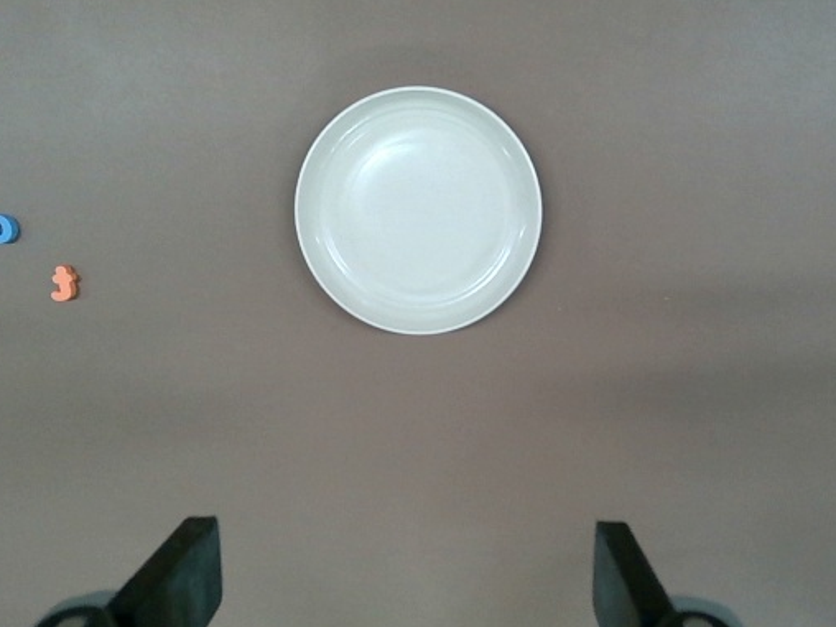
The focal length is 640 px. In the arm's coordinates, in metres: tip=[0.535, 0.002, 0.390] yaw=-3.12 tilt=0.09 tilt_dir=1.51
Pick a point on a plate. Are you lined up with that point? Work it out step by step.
Plate: at (420, 201)
Where the gripper would land: (440, 282)
Offset right in the image ≈ -0.016 m
Offset up in the image ≈ 0.067 m
Image right, in the arm's axes = (cos(yaw), sin(yaw)) = (cos(-3.12), sin(-3.12)) = (-1.000, -0.022)
Image up, in the arm's axes = (-sin(yaw), cos(yaw)) = (0.022, -1.000)
Move = offset right × image right + offset up × image up = -0.016 × (-1.000, -0.022) + 0.067 × (0.022, -1.000) = (0.017, -0.067) m
New position = tip + move = (0.535, 0.002) + (0.017, -0.067) = (0.552, -0.065) m
Length of the move = √(0.017² + (-0.067)²) = 0.069 m
Lined up (within 0.02 m)? 0.069 ≥ 0.02, so no
